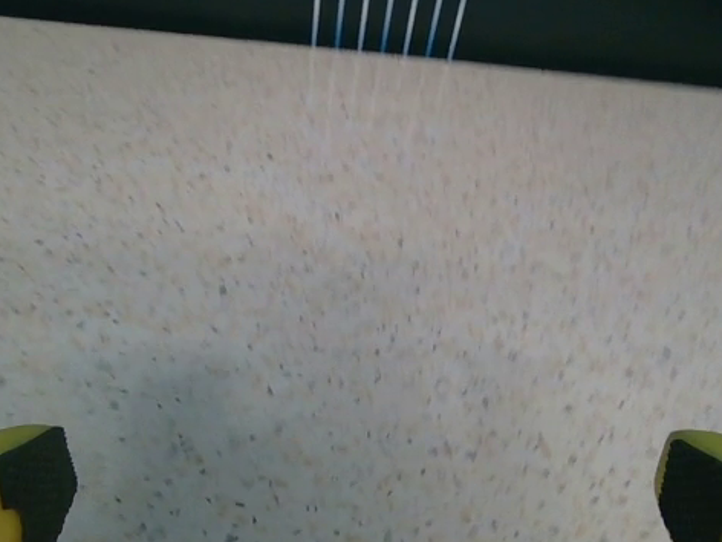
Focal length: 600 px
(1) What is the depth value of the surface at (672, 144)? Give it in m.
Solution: 0.416 metres
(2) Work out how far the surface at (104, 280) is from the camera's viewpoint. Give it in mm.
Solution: 271 millimetres
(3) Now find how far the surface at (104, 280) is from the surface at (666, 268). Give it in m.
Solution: 0.290 metres
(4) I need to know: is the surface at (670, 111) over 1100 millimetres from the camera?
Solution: no
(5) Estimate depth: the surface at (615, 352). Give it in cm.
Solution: 28.2 centimetres
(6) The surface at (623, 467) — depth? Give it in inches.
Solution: 9.5 inches
